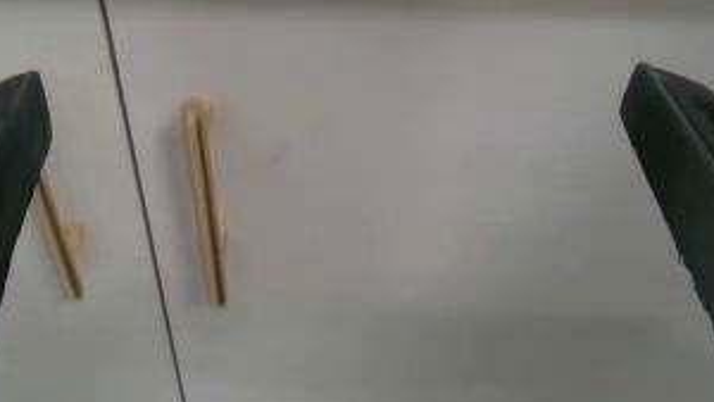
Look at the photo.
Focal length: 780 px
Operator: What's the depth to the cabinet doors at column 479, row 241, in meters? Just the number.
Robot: 0.448
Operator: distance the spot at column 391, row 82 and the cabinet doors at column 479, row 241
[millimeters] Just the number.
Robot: 134
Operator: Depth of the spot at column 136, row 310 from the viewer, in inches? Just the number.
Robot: 19.7
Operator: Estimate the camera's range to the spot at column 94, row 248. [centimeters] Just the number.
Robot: 44.8
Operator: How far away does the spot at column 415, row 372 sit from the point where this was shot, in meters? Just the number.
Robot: 0.570
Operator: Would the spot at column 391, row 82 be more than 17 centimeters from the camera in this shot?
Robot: yes
